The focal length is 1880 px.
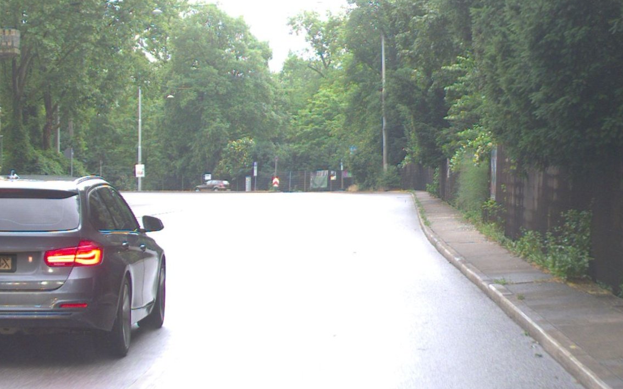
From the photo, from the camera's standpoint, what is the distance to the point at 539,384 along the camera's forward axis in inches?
523

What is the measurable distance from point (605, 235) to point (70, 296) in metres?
10.7

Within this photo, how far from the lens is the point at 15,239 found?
1353 centimetres

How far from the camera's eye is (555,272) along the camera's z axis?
976 inches

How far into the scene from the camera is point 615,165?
2013 centimetres

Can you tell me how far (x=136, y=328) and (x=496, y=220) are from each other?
84.3 ft

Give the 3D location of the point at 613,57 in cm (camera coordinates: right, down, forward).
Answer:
(303, -136, 1881)

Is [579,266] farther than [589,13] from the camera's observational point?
Yes

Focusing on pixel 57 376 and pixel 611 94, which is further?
pixel 611 94

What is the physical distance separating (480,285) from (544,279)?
58.1 inches

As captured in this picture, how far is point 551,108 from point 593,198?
4.39 meters

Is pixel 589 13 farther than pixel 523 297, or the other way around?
pixel 523 297

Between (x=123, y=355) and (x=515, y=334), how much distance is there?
464 cm

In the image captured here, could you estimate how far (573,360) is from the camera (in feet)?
48.6

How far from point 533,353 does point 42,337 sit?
4341 millimetres

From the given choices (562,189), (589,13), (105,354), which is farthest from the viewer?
(562,189)

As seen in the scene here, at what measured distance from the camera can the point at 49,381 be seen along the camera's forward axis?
13368 millimetres

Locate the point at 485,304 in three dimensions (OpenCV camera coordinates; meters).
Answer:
(1.97, 1.23, 21.25)

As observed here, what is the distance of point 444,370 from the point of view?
48.0 ft

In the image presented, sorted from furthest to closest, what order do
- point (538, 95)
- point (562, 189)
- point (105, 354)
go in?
point (562, 189) > point (538, 95) > point (105, 354)

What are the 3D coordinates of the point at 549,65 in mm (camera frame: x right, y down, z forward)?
(2428, -1313, 19137)

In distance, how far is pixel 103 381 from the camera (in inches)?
532

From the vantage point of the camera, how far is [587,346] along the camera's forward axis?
14.7 meters
